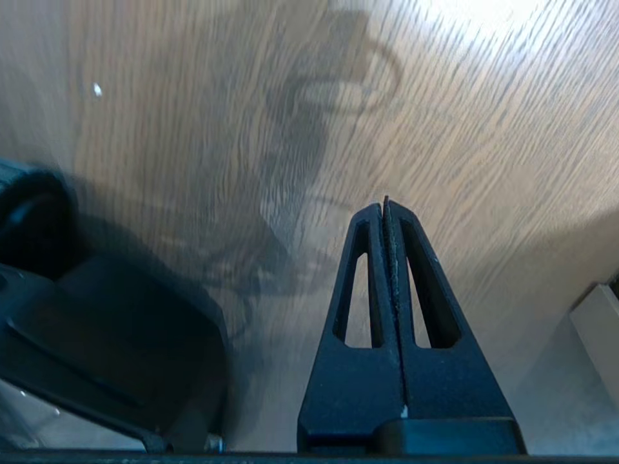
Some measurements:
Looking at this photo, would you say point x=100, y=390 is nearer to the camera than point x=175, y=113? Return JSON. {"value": true}
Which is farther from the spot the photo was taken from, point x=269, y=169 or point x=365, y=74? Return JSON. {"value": "point x=269, y=169"}
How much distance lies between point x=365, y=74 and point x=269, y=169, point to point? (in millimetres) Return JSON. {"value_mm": 138}
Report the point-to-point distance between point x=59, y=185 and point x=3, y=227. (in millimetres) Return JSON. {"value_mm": 89}
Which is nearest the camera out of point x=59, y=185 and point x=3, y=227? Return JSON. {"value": "point x=3, y=227"}
